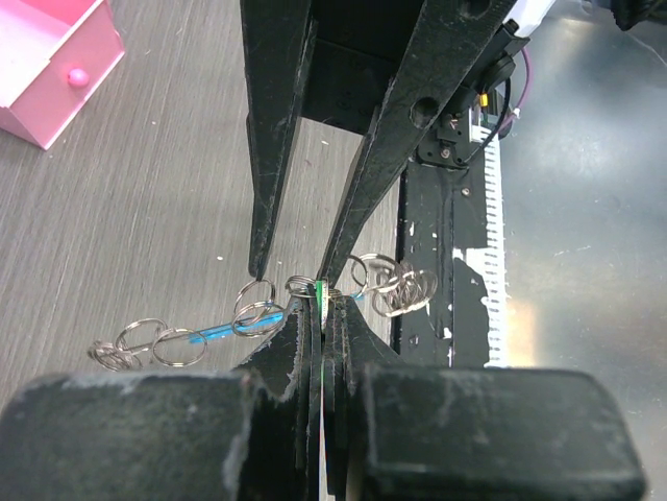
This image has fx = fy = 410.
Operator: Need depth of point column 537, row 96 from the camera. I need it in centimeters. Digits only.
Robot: 58.2
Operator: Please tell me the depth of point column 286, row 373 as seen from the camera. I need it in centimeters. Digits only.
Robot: 7.9
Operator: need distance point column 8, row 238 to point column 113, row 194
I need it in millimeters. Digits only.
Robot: 101
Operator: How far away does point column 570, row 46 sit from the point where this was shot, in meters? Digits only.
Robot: 0.625
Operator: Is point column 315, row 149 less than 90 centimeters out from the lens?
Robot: yes
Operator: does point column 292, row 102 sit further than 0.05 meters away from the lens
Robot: yes
